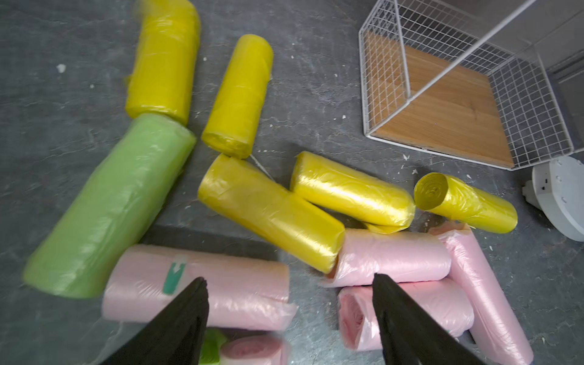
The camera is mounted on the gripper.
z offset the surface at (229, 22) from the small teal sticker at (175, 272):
0.136 metres
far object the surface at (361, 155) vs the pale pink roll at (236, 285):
the surface at (361, 155)
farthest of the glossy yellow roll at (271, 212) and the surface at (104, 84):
the surface at (104, 84)
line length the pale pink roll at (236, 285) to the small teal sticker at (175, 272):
0.047 metres
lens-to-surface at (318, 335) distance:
0.209 metres
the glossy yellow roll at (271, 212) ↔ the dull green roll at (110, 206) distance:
0.125 metres
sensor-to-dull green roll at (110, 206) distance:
0.156 metres
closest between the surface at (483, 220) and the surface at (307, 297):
the surface at (307, 297)
